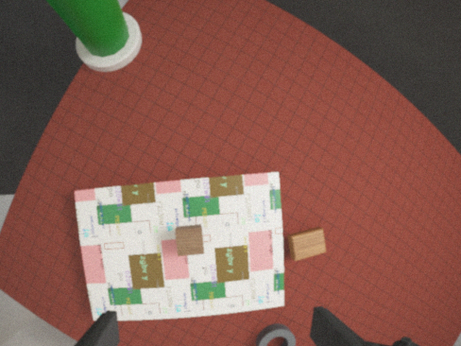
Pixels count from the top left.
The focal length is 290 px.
The block at [307, 243] lies to the gripper's right.
Relative to the jaws, the side-to-side position of the book at [147, 252] is 7 cm left.
To aim the arm at pixel [196, 24], jog it 1 cm left and 29 cm up.
The lateral offset of pixel [335, 141] from the gripper fingertips is 18 cm right.
